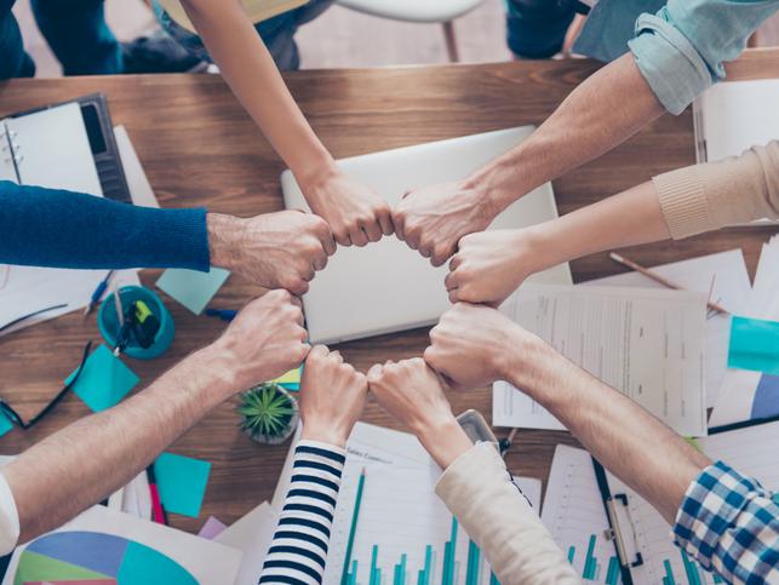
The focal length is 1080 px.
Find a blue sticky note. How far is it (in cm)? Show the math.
Location: (103, 380)
Opposite edges: (80, 397), (124, 365)
Apparent size = √((124 - 80)² + (397 - 365)²) = 54 px
Real size ≈ 7.1 cm
Depth = focal length × real size / apparent size = 1080 × 7.1 / 54 = 142.0 cm
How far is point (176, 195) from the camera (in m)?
1.46
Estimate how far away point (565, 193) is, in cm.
145.7
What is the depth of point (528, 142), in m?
1.40
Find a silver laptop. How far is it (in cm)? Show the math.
Location: (390, 262)
Opposite edges: (308, 330), (531, 126)
Apparent size = √((531 - 308)² + (330 - 126)²) = 302 px
Real size ≈ 39.4 cm
Depth = focal length × real size / apparent size = 1080 × 39.4 / 302 = 140.9 cm
